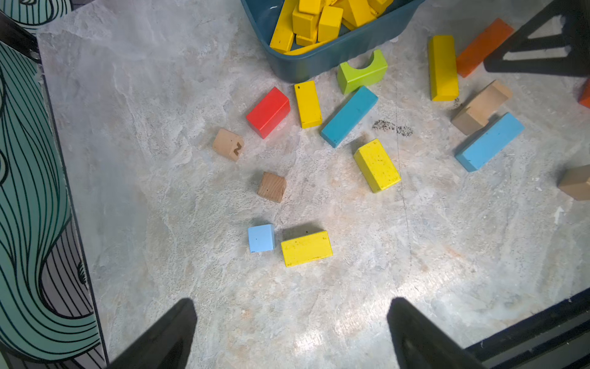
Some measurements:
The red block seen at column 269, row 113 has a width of 4 cm.
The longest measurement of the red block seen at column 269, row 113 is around 6 cm.
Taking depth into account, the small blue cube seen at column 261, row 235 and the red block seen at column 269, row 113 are 15 cm apart.
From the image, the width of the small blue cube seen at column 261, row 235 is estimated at 3 cm.
